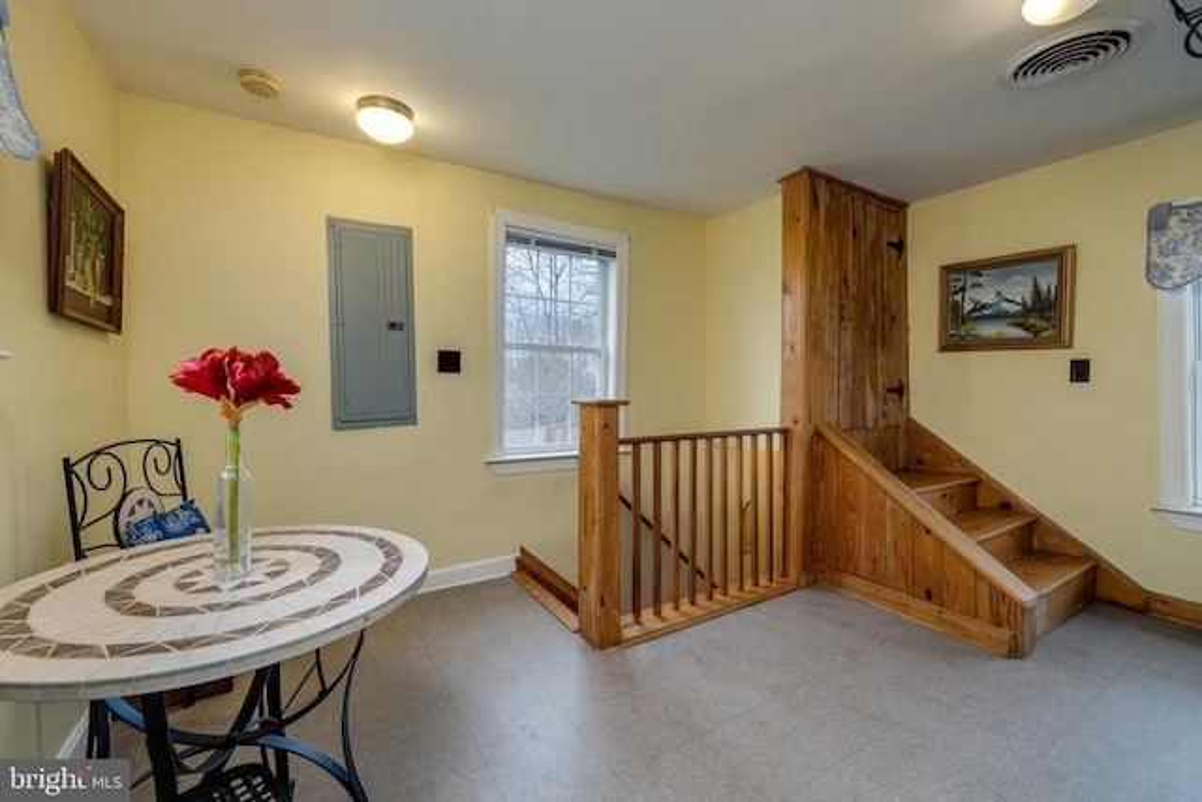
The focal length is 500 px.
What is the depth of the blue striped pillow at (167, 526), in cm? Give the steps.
Endpoints: (125, 530), (204, 515)
True size: about 29.7 cm
Size in the image = sqrt((204 - 125)^2 + (530 - 515)^2) = 80 px
Distance from the camera = focal length * true size / size in the image = 500 * 29.7 / 80 = 185.6 cm
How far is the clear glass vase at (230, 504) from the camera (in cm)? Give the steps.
Endpoints: (232, 425), (231, 582)
True size: about 38.8 cm
Size in the image = sqrt((232 - 231)^2 + (582 - 425)^2) = 157 px
Distance from the camera = focal length * true size / size in the image = 500 * 38.8 / 157 = 123.6 cm
